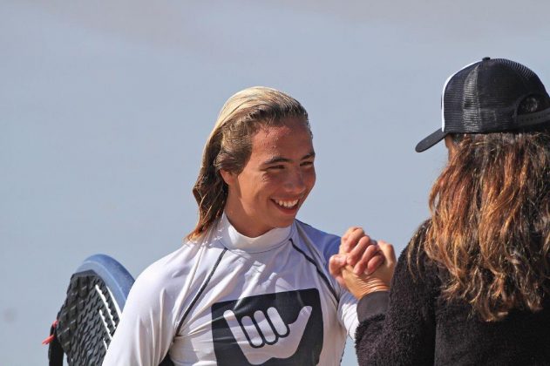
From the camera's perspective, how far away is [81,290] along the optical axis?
1221 cm

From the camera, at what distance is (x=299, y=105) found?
33.8 ft

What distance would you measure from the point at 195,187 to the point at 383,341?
3350 mm

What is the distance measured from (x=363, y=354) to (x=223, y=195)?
3077mm

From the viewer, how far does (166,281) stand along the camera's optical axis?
985cm

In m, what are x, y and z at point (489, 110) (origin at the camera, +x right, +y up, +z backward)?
(0.76, 0.26, -7.43)

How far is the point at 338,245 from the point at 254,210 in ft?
1.66

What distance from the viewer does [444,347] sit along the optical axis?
7.16 metres

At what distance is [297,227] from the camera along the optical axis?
1056cm

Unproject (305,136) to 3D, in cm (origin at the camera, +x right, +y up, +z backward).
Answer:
(15, 22, -1010)

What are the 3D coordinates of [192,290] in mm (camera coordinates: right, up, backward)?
(-389, -506, -9898)

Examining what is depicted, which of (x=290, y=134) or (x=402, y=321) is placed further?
(x=290, y=134)

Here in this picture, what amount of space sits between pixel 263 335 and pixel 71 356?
2687 millimetres

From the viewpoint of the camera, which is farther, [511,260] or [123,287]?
[123,287]

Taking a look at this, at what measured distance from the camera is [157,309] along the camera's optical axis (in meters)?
9.74

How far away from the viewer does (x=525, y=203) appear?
23.1ft

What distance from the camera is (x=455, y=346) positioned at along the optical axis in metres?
7.11

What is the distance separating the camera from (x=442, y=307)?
7.16 metres

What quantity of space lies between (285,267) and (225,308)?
1.41 ft

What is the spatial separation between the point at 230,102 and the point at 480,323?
3.55 metres

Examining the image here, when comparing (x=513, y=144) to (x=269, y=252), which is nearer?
(x=513, y=144)
